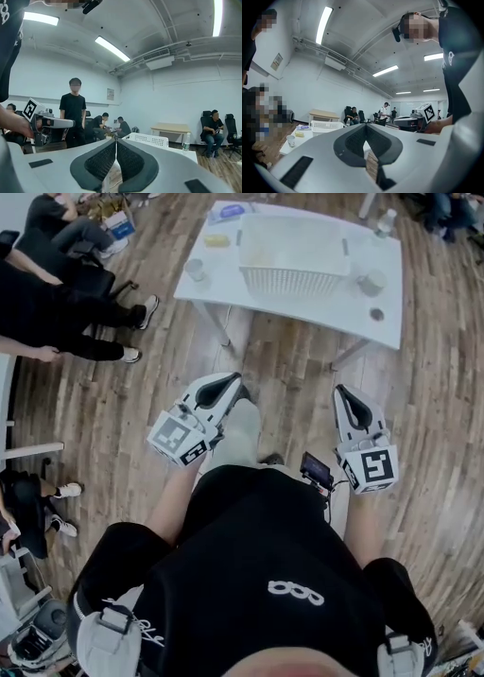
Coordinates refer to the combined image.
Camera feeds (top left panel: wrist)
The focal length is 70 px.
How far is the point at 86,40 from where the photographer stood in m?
1.92

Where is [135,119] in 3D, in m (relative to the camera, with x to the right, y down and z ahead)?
(0.693, 1.116, 3.284)

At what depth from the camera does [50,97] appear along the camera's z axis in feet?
5.50

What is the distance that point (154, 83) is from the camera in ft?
9.75

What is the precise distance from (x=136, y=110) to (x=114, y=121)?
1283 mm

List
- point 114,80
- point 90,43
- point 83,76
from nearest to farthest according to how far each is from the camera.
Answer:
point 90,43 → point 83,76 → point 114,80

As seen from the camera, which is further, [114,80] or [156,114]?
[114,80]

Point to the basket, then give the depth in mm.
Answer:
(149, 139), 617 mm

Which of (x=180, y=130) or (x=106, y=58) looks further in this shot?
(x=106, y=58)

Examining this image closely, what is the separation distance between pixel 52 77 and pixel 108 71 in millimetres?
2413

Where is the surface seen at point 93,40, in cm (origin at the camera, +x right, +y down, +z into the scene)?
(-86.2, -187.3, 196.8)

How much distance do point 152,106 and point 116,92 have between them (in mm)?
2011

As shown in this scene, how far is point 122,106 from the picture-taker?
3.90 metres

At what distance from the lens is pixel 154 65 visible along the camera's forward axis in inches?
100.89

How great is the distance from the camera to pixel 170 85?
2.53 metres

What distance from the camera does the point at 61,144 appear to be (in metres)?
1.61

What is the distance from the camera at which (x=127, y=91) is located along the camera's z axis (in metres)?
3.88

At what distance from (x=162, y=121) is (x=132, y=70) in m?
2.84
